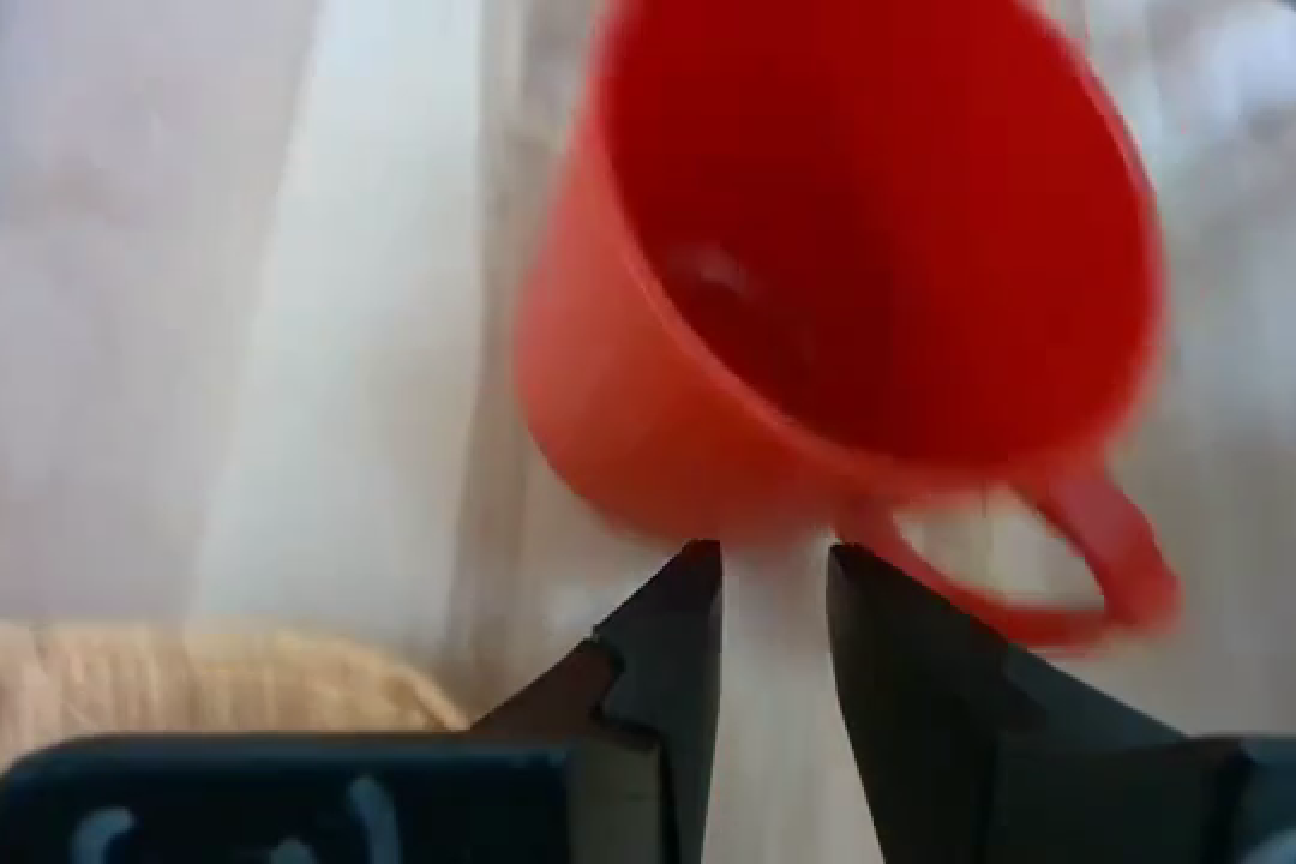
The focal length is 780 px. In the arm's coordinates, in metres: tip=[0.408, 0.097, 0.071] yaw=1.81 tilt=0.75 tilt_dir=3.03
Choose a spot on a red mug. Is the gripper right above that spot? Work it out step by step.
Red mug: pixel (651, 469)
Where the gripper would land: (665, 623)
Offset right in the image ≈ -0.016 m
Offset up in the image ≈ 0.017 m
Image right, in the arm's axes = (cos(yaw), sin(yaw)) = (cos(1.81), sin(1.81)) = (-0.237, 0.972)
Image up, in the arm's axes = (-sin(yaw), cos(yaw)) = (-0.972, -0.237)
Move = offset right × image right + offset up × image up = -0.016 × (-0.237, 0.972) + 0.017 × (-0.972, -0.237) = (-0.013, -0.020) m
Target = tip + move = (0.408, 0.097) + (-0.013, -0.020) = (0.395, 0.077) m
Length of the move = √((-0.013)² + (-0.020)²) = 0.024 m
Lined up (within 0.02 m)? 0.024 ≥ 0.02, so no
